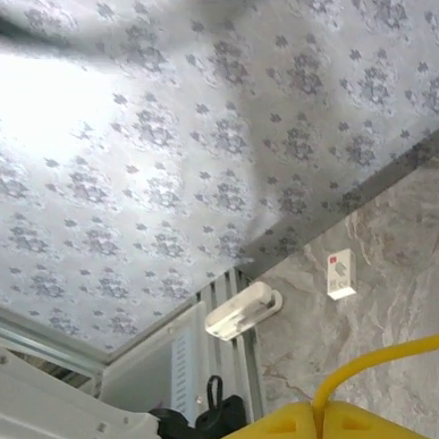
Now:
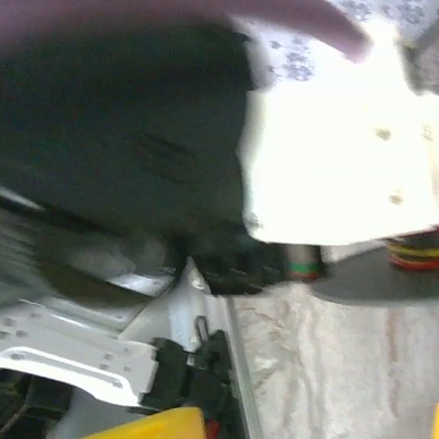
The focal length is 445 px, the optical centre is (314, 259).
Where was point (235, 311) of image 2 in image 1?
[257, 374]
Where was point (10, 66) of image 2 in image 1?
out of view
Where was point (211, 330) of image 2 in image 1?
[225, 395]
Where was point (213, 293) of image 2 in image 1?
moved
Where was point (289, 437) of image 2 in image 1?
out of view
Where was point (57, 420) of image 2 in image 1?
out of view
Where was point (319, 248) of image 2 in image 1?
moved
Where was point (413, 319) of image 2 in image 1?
out of view
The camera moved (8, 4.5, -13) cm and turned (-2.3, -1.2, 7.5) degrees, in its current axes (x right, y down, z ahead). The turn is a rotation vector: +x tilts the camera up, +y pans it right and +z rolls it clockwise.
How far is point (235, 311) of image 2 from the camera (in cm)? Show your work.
Match in image 1: (257, 374)
Lens distortion: small
With the camera's turn undone = (257, 374) rotated by (2.3, 1.2, -7.5) degrees = (281, 361)
Parallax in y = 361 - 311 = 50 px
Pixels from centre = 361 - 259 = 102 px
Depth = (focal length * move down - pixels from centre * move ahead) / parallax = (445 * 4.5 - 102 * (-13)) / 50 = (2002.5 - (-1326)) / 50 = 3328.5 / 50 = 66.6 cm
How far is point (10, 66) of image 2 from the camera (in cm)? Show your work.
Match in image 1: out of view, so can't triangulate
Depth ≈ 6.1 cm
